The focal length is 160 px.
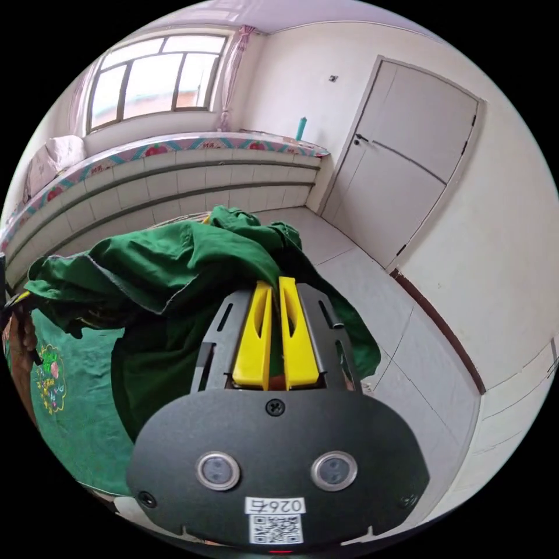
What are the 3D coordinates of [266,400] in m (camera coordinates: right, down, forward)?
(-0.005, 0.039, 0.047)

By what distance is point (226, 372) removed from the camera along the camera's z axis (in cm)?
6.1

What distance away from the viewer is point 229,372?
61 millimetres

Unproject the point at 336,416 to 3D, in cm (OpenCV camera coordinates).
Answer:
(1.8, 4.3, 4.2)

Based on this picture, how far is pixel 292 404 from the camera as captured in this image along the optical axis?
0.150 ft

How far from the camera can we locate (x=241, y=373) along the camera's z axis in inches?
2.44

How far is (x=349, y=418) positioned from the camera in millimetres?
41

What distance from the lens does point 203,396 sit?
0.046 m

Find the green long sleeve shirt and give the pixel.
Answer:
[157, 262]

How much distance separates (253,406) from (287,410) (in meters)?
0.011

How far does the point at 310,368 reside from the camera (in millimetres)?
64

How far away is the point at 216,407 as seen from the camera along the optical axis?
44 millimetres
